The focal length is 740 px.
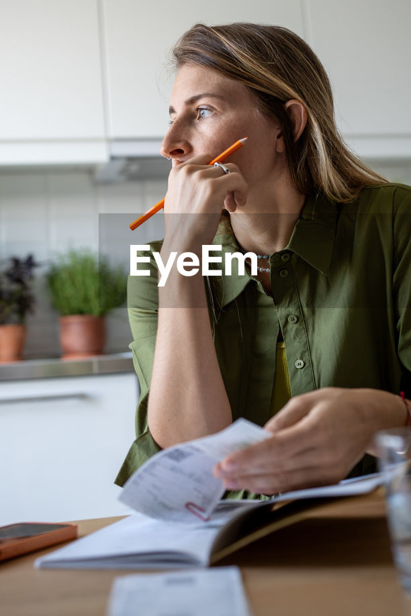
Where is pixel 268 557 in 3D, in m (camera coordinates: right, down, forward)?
(0.05, 0.19, 0.59)

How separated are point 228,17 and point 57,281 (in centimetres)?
104

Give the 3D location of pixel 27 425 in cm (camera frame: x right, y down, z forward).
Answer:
(-48, 31, 199)

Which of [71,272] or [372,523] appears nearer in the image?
[372,523]

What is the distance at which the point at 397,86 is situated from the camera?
2470 mm

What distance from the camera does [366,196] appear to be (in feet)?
4.14

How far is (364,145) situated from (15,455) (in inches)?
58.2

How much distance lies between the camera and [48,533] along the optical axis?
0.70 metres

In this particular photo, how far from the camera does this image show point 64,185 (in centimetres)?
264

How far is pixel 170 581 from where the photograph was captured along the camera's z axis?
49 cm

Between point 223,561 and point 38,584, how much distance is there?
14 cm

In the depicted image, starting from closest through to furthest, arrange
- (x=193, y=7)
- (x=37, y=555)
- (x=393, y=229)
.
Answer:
1. (x=37, y=555)
2. (x=393, y=229)
3. (x=193, y=7)

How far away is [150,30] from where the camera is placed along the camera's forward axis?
7.51 feet

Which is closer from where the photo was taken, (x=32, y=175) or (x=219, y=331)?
(x=219, y=331)

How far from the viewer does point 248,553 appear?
0.61 metres

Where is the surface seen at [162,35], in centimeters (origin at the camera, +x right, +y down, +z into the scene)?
(-13, -86, 230)

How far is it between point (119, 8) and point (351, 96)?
2.66 ft

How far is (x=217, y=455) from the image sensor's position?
62 centimetres

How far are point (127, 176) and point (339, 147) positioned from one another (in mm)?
1359

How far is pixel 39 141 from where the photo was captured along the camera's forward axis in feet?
7.26

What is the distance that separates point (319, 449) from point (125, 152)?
1761mm

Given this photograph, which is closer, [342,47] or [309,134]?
[309,134]

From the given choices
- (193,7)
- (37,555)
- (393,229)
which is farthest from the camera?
(193,7)
